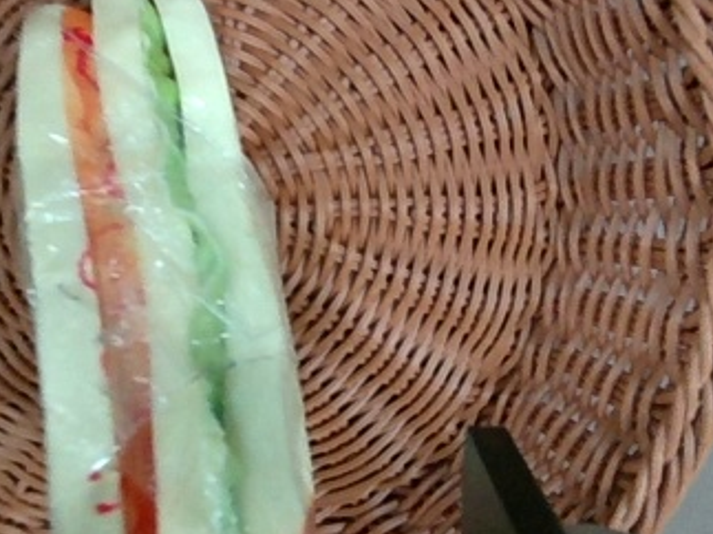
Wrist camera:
required lateral move for the sandwich at [157, 332] - Left
alignment offset from the gripper's centerline to the basket at [522, 67] - Right 8cm; up 7cm
the basket at [522, 67] approach-axis distance ahead of gripper - 10cm
